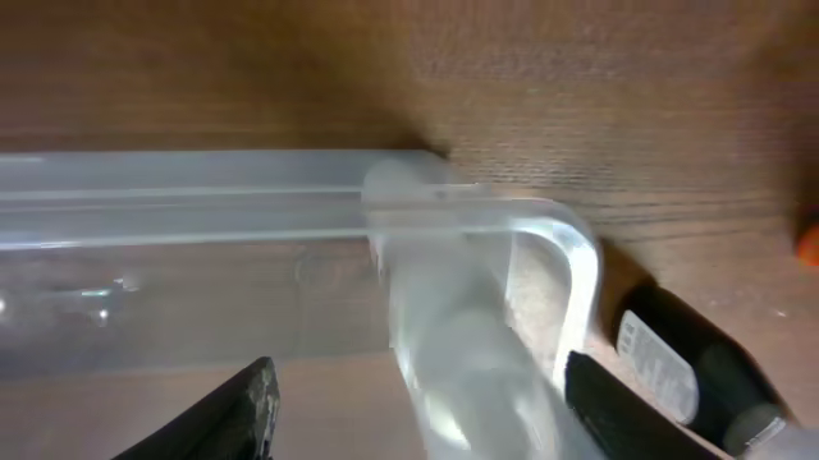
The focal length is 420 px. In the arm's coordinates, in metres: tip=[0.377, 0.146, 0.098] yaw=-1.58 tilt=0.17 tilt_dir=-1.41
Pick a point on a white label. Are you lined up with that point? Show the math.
White label: at (685, 364)
Spot straight below the gripper: (369, 213)
Error right in the picture ≈ 0.142 m
Error up in the picture ≈ -0.065 m
Picture right, in the arm's axes = (cos(yaw), sin(yaw)) = (cos(-1.58), sin(-1.58)) = (-0.009, -1.000)
Picture up, in the arm's axes = (-sin(yaw), cos(yaw)) = (1.000, -0.009)
Move = error right · picture right + error up · picture up = 0.142 · (-0.009, -1.000) + (-0.065) · (1.000, -0.009) = (-0.066, -0.141) m
Goal = tip + move = (0.377, 0.146) + (-0.066, -0.141) = (0.311, 0.005) m
Distance to move = √((-0.066)² + (-0.141)²) = 0.156 m
Lined up (within 0.02 m)? 0.156 ≥ 0.02, so no
